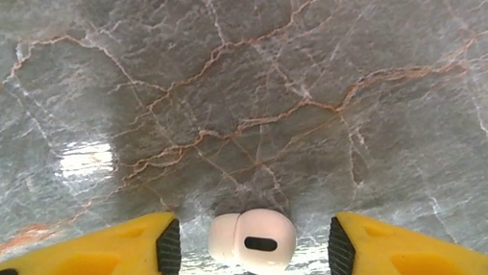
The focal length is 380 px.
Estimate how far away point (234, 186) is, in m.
0.097
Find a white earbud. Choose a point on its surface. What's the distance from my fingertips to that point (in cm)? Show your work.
Where the fingertips would meet: pixel (255, 228), depth ≈ 9.3 cm
White earbud: pixel (255, 239), depth ≈ 9.1 cm
Forward = object depth - fingertip depth = 9.1 - 9.3 = -0.2 cm
Right of the fingertips ≈ 0.0 cm
Down from the fingertips ≈ 0.2 cm
Total distance = sqrt(forward^2 + right^2 + down^2) = sqrt((-0.2)^2 + 0.0^2 + 0.2^2) = 0.3 cm
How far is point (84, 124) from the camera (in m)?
0.089
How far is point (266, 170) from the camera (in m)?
0.095
